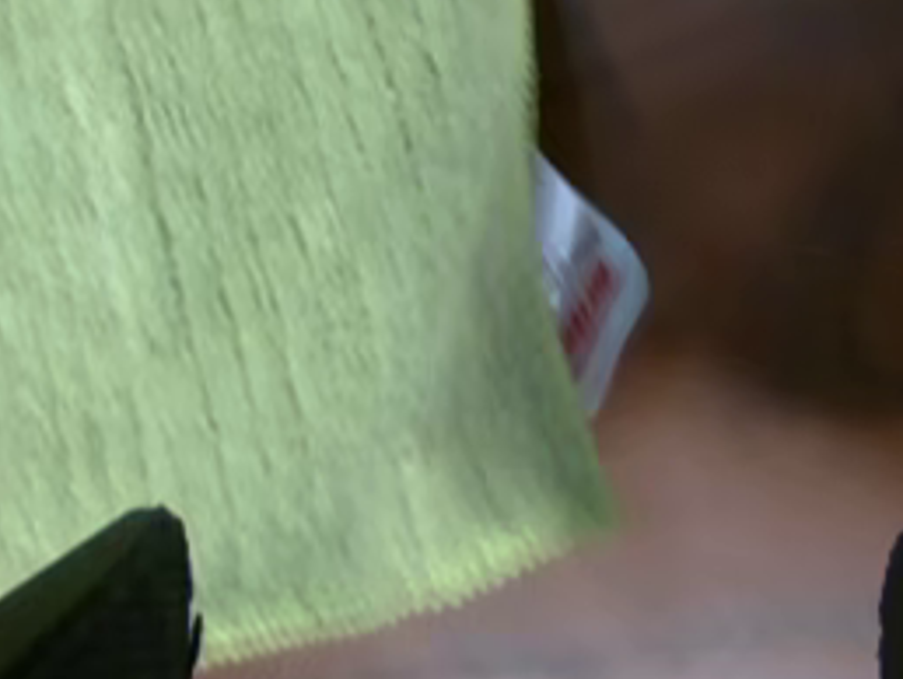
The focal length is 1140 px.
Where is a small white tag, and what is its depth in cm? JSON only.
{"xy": [593, 271], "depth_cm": 16.3}
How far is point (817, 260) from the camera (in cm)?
15.3
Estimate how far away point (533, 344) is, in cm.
16.5
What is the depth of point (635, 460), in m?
0.158
